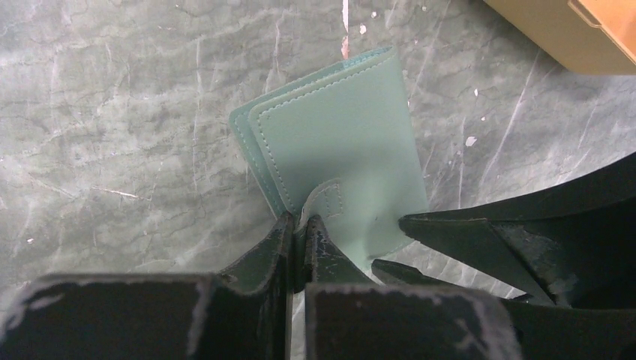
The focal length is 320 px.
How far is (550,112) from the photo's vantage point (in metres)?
0.215

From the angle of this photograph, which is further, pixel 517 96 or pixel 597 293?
pixel 517 96

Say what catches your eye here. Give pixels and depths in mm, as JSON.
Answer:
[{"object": "grey marbled worktop", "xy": [112, 112], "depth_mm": 126}]

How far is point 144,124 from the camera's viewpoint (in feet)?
0.429

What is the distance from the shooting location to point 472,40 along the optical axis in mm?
177

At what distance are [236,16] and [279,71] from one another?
2.7 centimetres

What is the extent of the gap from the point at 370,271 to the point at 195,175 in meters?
0.106

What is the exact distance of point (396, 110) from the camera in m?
0.143

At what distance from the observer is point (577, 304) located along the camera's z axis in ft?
0.412

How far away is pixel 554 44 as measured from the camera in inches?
6.71

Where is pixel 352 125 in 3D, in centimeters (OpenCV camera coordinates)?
(1.5, -2.4, 13.8)

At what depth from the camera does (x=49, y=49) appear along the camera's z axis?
0.114 metres

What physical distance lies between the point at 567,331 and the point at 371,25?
13.9 centimetres

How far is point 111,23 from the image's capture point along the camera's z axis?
0.386ft

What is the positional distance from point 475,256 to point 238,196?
0.113m

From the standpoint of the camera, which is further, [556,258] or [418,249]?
[418,249]

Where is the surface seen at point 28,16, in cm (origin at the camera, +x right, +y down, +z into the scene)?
(-9.8, -5.6, 10.9)

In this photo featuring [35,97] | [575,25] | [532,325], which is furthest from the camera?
[575,25]
